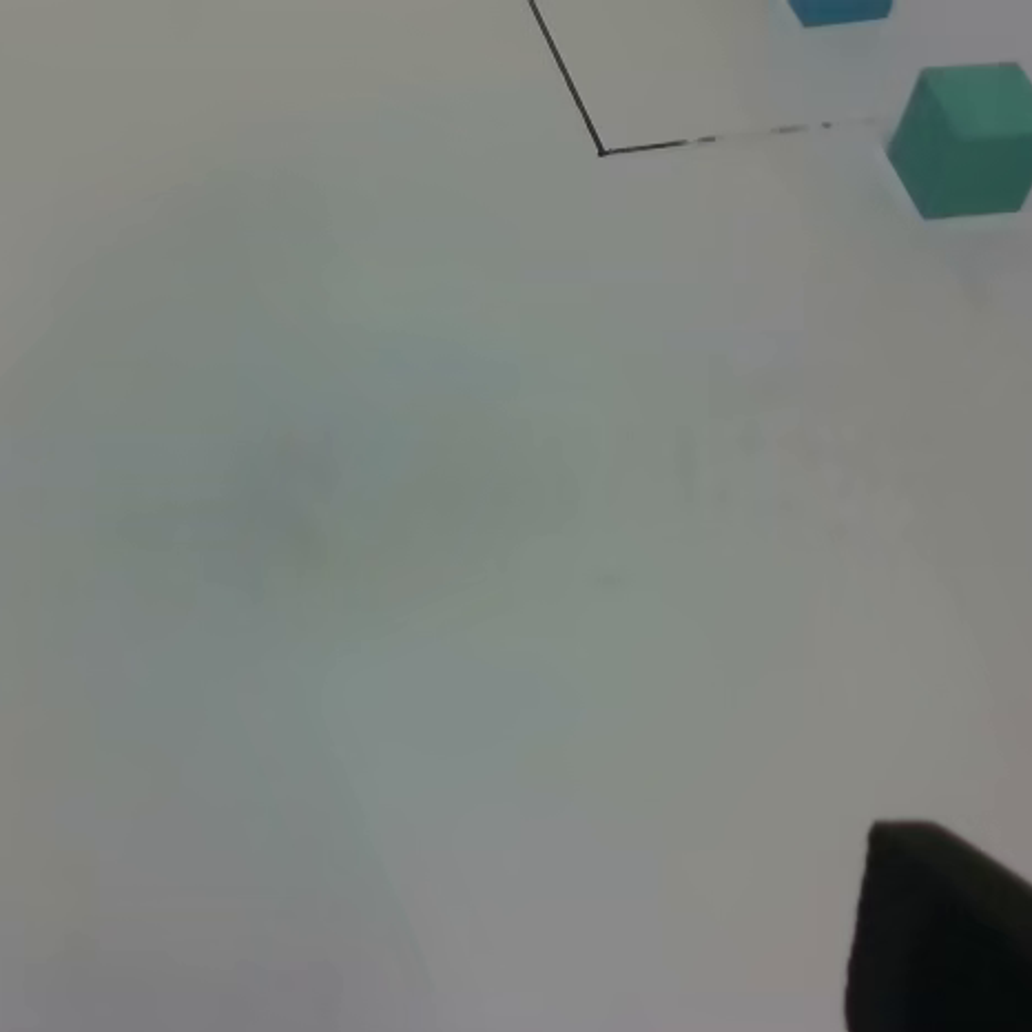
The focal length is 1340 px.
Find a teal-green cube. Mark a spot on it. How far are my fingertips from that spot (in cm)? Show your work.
Where the fingertips would meet: at (427, 867), depth ≈ 12.4 cm
Teal-green cube: at (977, 133), depth ≈ 50.3 cm
Ahead = object depth - fingertip depth = 50.3 - 12.4 = 37.9 cm
Right of the fingertips ≈ 21.4 cm
Down from the fingertips ≈ -18.1 cm
Total distance = √(ahead² + right² + down²) = √(37.9² + 21.4² + (-18.1)²) = 47.1 cm
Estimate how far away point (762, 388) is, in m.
0.474
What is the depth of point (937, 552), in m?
0.438
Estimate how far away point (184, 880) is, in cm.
35.6
